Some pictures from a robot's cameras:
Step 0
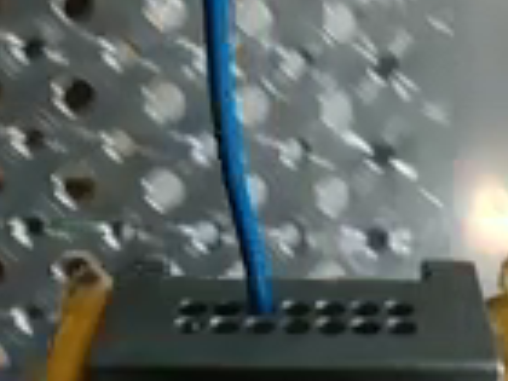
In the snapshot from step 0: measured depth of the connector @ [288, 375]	109 mm
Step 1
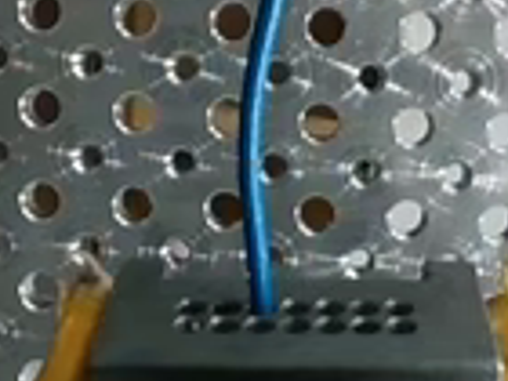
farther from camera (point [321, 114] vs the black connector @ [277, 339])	Point [321, 114]
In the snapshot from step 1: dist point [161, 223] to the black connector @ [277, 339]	126 mm
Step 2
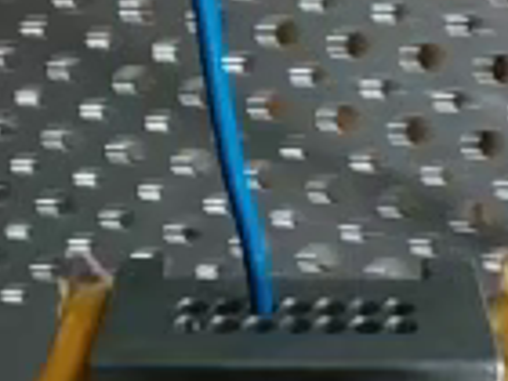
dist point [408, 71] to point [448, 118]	16 mm
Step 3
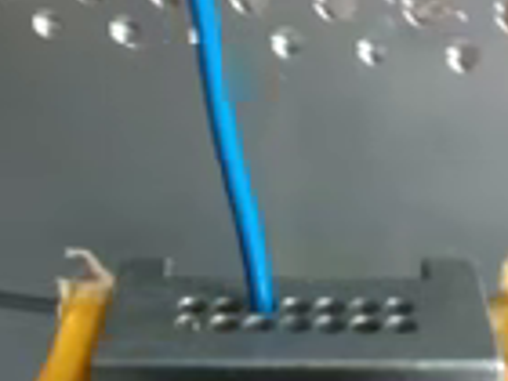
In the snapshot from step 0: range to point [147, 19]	245 mm
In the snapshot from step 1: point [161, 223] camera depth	236 mm
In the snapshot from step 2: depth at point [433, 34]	288 mm
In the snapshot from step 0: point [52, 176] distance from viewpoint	247 mm
